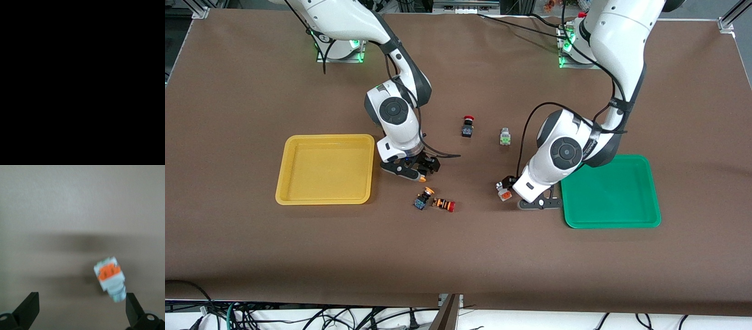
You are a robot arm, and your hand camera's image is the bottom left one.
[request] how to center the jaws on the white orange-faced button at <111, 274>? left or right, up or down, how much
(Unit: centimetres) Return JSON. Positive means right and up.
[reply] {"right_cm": 3.9, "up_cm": 0.4}
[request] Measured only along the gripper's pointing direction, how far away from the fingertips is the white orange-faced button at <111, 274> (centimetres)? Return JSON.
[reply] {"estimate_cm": 6.2}
